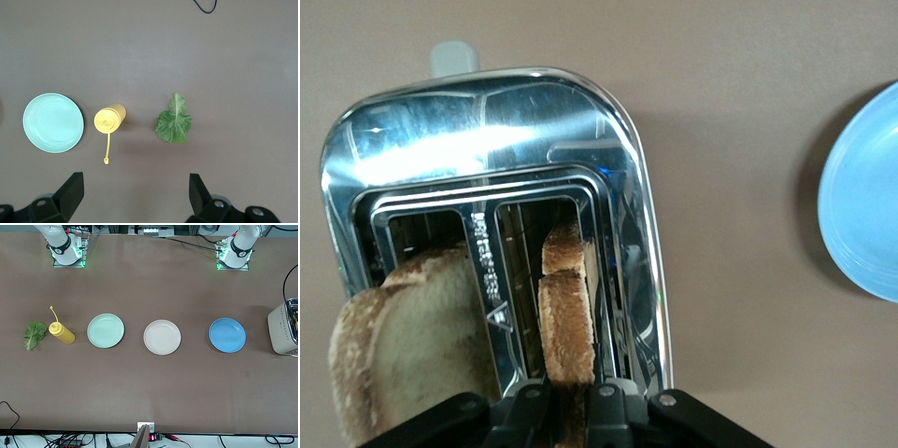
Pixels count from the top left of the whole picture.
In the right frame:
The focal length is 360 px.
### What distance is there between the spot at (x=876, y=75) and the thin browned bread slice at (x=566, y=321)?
33.1 cm

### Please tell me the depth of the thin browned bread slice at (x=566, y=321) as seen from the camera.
13.3 cm

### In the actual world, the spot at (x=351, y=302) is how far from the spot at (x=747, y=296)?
31.8 cm

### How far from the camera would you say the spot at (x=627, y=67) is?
31.0 cm

